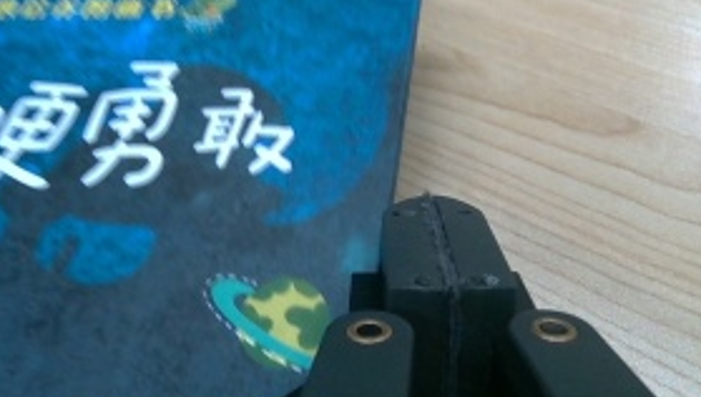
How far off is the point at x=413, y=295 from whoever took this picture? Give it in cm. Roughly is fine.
7 cm.
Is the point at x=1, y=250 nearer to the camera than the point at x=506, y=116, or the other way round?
The point at x=1, y=250.
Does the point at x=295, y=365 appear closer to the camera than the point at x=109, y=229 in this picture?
Yes.
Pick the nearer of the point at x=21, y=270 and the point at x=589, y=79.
The point at x=21, y=270.
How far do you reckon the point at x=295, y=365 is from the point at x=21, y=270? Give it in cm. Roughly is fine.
6 cm.
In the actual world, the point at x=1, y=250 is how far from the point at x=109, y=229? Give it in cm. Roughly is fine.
2 cm.
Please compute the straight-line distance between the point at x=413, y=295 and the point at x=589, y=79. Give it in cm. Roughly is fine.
10 cm.
